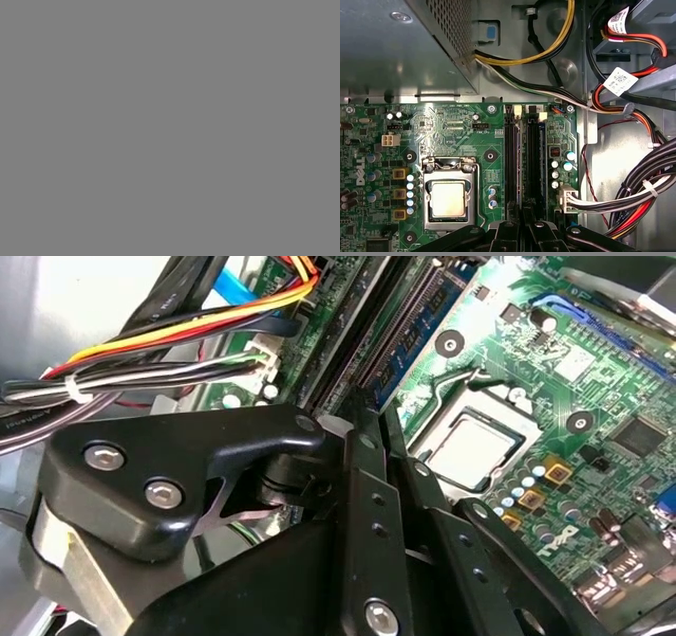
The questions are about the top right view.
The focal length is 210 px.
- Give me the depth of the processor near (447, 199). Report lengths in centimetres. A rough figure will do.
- 19 centimetres
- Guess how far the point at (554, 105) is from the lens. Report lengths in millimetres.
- 189 millimetres
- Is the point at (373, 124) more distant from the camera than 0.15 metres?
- yes
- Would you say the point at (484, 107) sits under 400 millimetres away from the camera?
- yes
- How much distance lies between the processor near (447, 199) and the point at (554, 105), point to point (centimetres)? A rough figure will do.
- 13 centimetres
